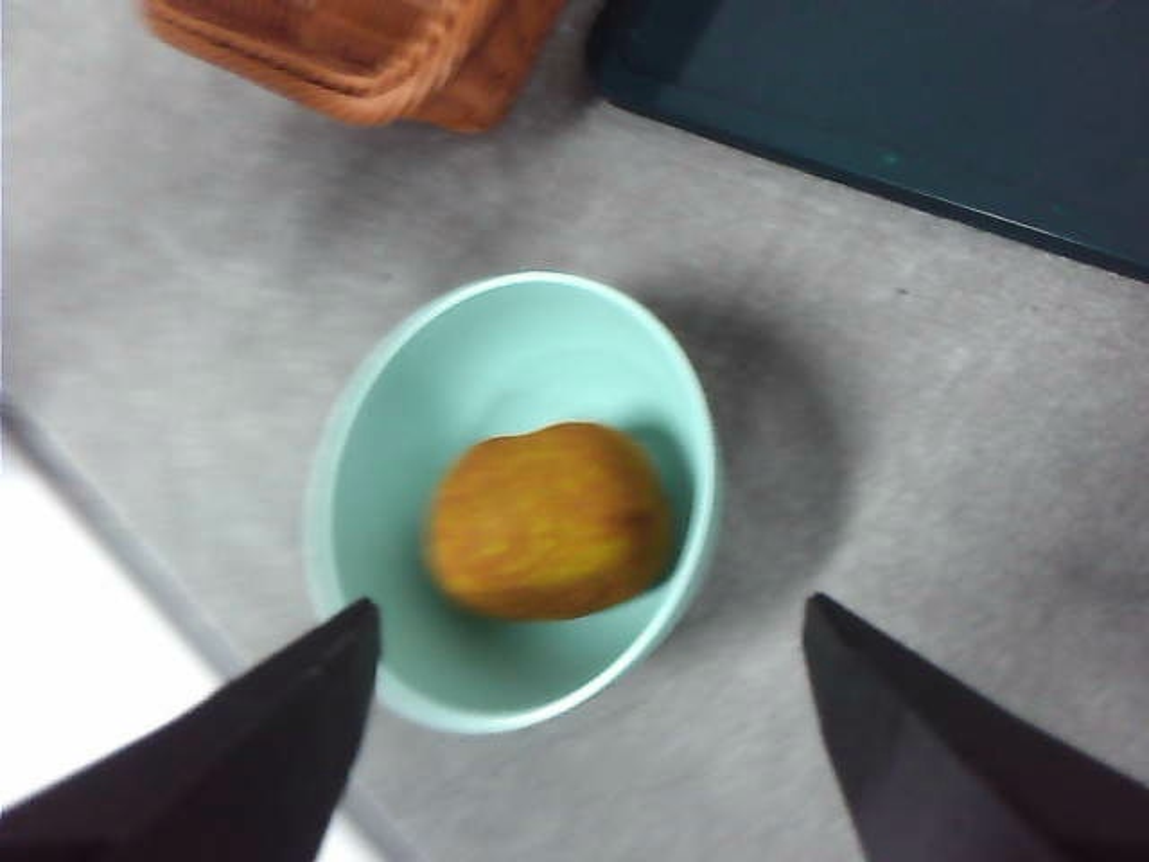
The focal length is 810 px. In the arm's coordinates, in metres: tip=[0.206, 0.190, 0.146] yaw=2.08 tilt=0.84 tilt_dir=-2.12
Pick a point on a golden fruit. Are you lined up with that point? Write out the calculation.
Golden fruit: at (548, 521)
Spot straight below the gripper: (796, 663)
Offset right in the image ≈ -0.052 m
Offset up in the image ≈ 0.035 m
Image right, in the arm's axes = (cos(yaw), sin(yaw)) = (cos(2.08), sin(2.08)) = (-0.487, 0.873)
Image up, in the arm's axes = (-sin(yaw), cos(yaw)) = (-0.873, -0.487)
Move = offset right * image right + offset up * image up = -0.052 * (-0.487, 0.873) + 0.035 * (-0.873, -0.487) = (-0.005, -0.062) m
Goal = tip + move = (0.206, 0.190) + (-0.005, -0.062) = (0.201, 0.128) m
Length of the move = sqrt((-0.005)^2 + (-0.062)^2) = 0.062 m
Lined up (within 0.02 m)? 0.062 >= 0.02, so no
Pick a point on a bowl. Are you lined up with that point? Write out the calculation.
Bowl: at (503, 360)
Spot straight below the gripper: (796, 663)
Offset right in the image ≈ -0.080 m
Offset up in the image ≈ 0.094 m
Image right, in the arm's axes = (cos(yaw), sin(yaw)) = (cos(2.08), sin(2.08)) = (-0.487, 0.873)
Image up, in the arm's axes = (-sin(yaw), cos(yaw)) = (-0.873, -0.487)
Move = offset right * image right + offset up * image up = -0.080 * (-0.487, 0.873) + 0.094 * (-0.873, -0.487) = (-0.043, -0.116) m
Goal = tip + move = (0.206, 0.190) + (-0.043, -0.116) = (0.163, 0.074) m
Length of the move = sqrt((-0.043)^2 + (-0.116)^2) = 0.124 m
Lined up (within 0.02 m)? 0.124 >= 0.02, so no
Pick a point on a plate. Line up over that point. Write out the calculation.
Plate: at (898, 92)
Spot straight below the gripper: (796, 663)
Offset right in the image ≈ 0.046 m
Offset up in the image ≈ 0.167 m
Image right, in the arm's axes = (cos(yaw), sin(yaw)) = (cos(2.08), sin(2.08)) = (-0.487, 0.873)
Image up, in the arm's axes = (-sin(yaw), cos(yaw)) = (-0.873, -0.487)
Move = offset right * image right + offset up * image up = 0.046 * (-0.487, 0.873) + 0.167 * (-0.873, -0.487) = (-0.168, -0.041) m
Goal = tip + move = (0.206, 0.190) + (-0.168, -0.041) = (0.038, 0.149) m
Length of the move = sqrt((-0.168)^2 + (-0.041)^2) = 0.173 m
Lined up to begin with (within 0.02 m)? 0.173 >= 0.02, so no
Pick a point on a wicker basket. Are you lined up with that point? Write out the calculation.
Wicker basket: at (359, 54)
Spot straight below the gripper: (796, 663)
Offset right in the image ≈ -0.163 m
Offset up in the image ≈ 0.255 m
Image right, in the arm's axes = (cos(yaw), sin(yaw)) = (cos(2.08), sin(2.08)) = (-0.487, 0.873)
Image up, in the arm's axes = (-sin(yaw), cos(yaw)) = (-0.873, -0.487)
Move = offset right * image right + offset up * image up = -0.163 * (-0.487, 0.873) + 0.255 * (-0.873, -0.487) = (-0.143, -0.266) m
Goal = tip + move = (0.206, 0.190) + (-0.143, -0.266) = (0.063, -0.076) m
Length of the move = sqrt((-0.143)^2 + (-0.266)^2) = 0.302 m
Lined up (within 0.02 m)? 0.302 >= 0.02, so no
